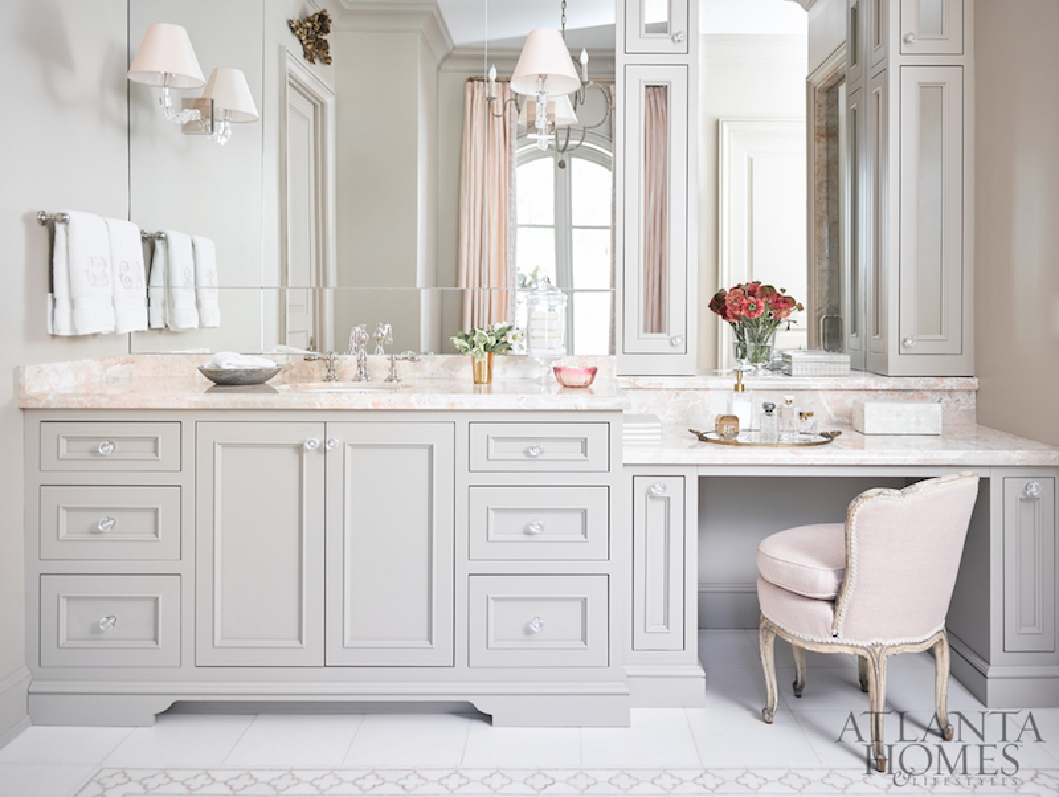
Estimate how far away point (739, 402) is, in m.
2.760
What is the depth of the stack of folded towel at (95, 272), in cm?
247.5
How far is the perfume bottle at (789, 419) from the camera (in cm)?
267.4
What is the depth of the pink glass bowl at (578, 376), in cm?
258.2
